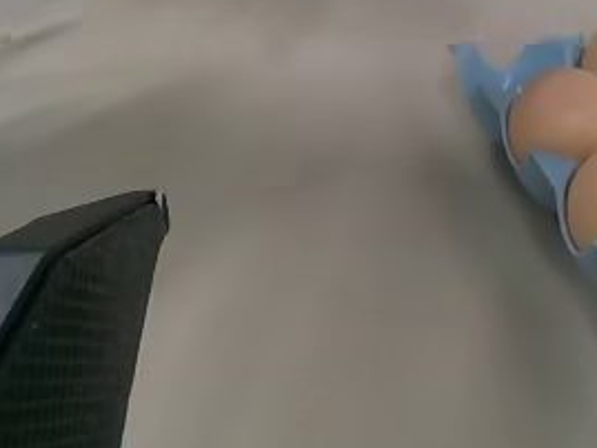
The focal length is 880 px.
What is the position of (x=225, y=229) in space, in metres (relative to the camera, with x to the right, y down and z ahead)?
(-0.024, 0.001, 0.304)

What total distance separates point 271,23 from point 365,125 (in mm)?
106

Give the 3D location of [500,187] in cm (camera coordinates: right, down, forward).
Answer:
(7.5, -1.3, 31.8)

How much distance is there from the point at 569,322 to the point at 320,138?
0.440 ft

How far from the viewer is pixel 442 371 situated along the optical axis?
0.24 m

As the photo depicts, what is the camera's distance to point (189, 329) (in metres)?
0.26

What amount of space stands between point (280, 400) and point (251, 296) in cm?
4.3

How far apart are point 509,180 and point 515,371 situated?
100 mm

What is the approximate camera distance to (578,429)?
8.85 inches

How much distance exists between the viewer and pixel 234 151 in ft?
1.13

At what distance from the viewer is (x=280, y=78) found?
391mm

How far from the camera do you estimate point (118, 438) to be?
0.305ft

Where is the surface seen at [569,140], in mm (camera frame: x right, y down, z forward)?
(92, -28, 289)

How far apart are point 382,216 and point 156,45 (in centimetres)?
16.7

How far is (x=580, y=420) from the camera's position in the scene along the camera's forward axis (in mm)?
227

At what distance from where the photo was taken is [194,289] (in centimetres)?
27.9

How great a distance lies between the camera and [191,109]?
1.215 feet
